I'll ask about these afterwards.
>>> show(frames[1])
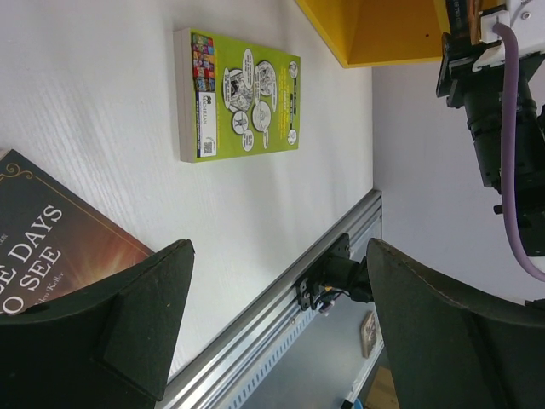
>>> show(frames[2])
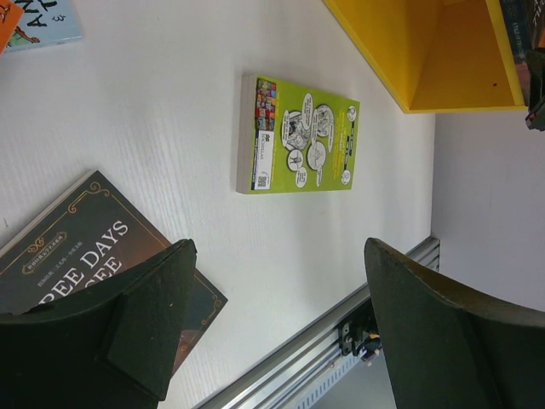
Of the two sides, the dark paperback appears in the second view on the left.
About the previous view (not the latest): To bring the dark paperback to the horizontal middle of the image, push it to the right.
